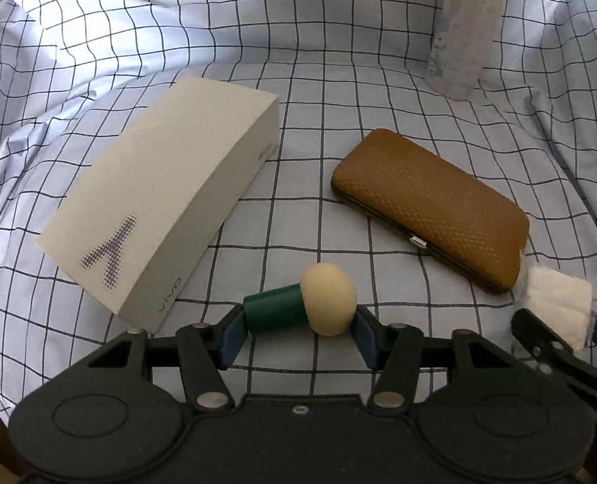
Does the photo show a checked cloth? -> Yes.
how far away is the surface at (57, 184) from the camera in this shot
I need it in inches. Leave out the unit. -> 8.7
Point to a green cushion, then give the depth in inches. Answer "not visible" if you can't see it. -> not visible
At which pixel can you see the mushroom toy, and how far away, in inches? Answer "not visible" if you can't see it. -> (301, 306), 5.5 inches
